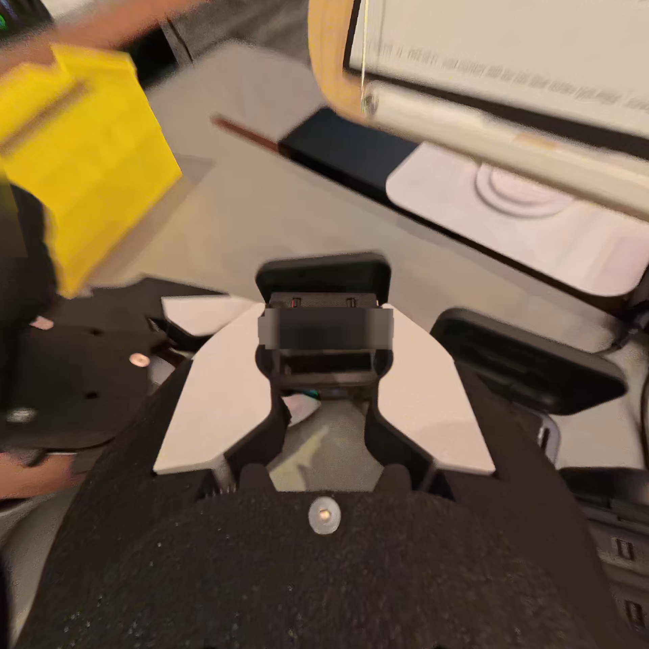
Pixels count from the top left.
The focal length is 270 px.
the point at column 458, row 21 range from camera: 14.1 centimetres
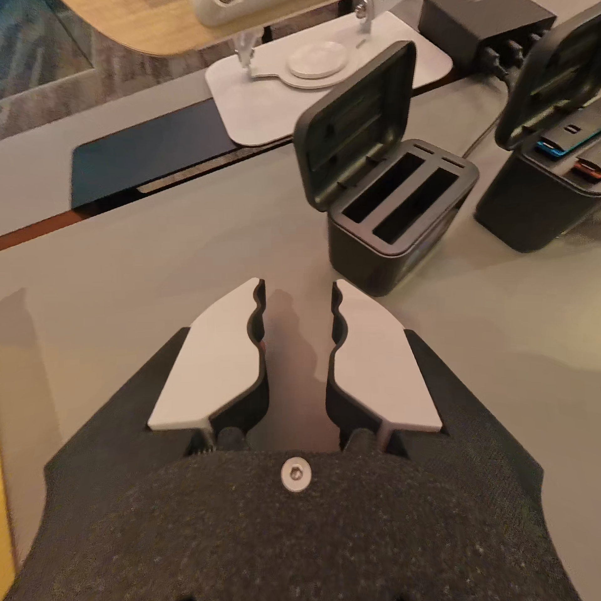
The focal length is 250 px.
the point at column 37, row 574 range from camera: 4.0 centimetres
